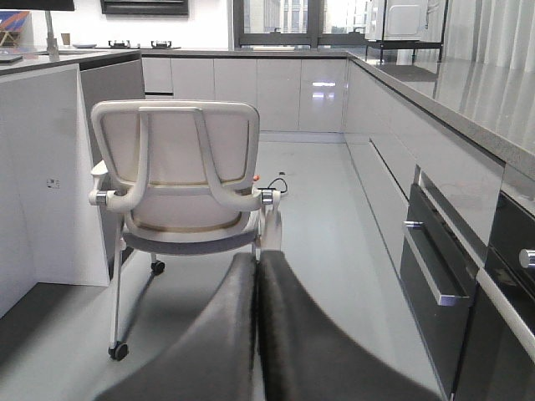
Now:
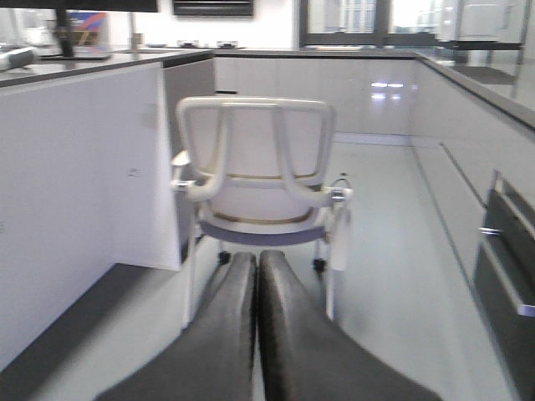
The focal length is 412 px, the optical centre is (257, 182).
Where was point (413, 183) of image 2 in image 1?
[348, 179]
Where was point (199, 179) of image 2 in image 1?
[119, 188]
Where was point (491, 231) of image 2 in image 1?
[414, 224]
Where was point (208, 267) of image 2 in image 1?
[139, 280]
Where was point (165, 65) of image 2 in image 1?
[82, 67]
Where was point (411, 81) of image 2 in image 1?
[343, 80]
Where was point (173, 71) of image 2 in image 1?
[93, 73]
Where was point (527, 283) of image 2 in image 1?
[448, 275]
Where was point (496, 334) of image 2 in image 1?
[425, 325]
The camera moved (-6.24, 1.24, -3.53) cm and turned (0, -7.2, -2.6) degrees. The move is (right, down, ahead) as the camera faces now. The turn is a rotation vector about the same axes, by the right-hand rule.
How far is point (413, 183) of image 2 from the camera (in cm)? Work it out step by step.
Same point in image 1: (348, 179)
Lens distortion: small
Corrected for the turn = (348, 179) rotated by (0, 7.2, 2.6) degrees = (404, 184)
Parallax in x = 404 - 413 = -9 px, too small to triangulate
Estimated depth ~ 277.4 cm
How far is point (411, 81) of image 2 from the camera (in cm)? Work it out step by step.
Same point in image 1: (343, 80)
Lens distortion: small
Corrected for the turn = (343, 80) rotated by (0, 7.2, 2.6) degrees = (404, 82)
Parallax in x = 404 - 411 = -7 px, too small to triangulate
Estimated depth ~ 349.2 cm
